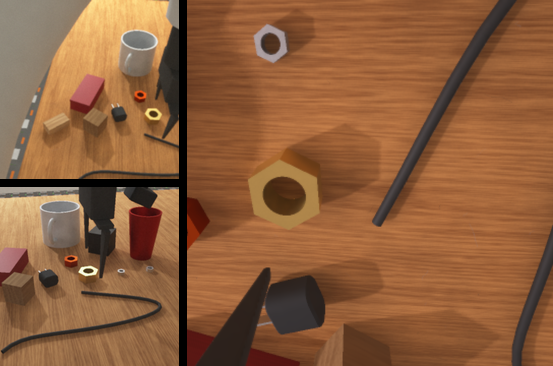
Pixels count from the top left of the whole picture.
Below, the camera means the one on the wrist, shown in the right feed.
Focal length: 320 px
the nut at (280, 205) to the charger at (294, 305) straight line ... 0.056 m
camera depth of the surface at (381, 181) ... 0.163 m
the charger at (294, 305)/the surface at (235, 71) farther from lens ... the charger at (294, 305)
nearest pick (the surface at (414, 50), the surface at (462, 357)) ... the surface at (414, 50)
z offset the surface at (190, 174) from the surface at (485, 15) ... 0.021 m
